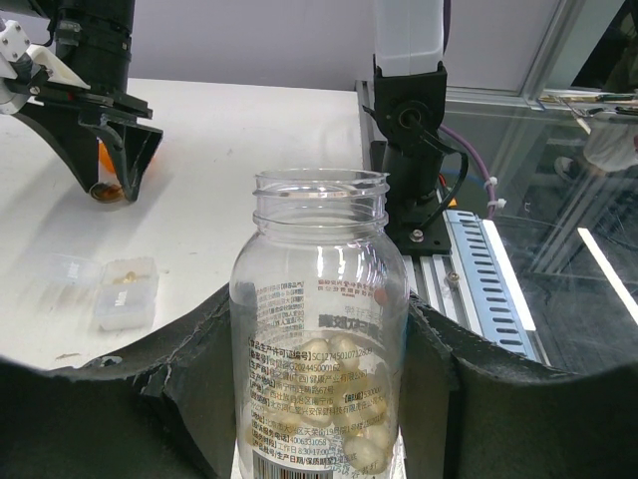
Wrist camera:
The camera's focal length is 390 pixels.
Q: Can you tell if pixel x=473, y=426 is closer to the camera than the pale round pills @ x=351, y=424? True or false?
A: true
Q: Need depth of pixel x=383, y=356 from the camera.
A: Approximately 10.0 cm.
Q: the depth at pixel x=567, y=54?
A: Estimated at 63.2 cm.
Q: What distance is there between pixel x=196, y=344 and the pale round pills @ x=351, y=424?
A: Best guess: 4.4 cm.
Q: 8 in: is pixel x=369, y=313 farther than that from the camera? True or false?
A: false
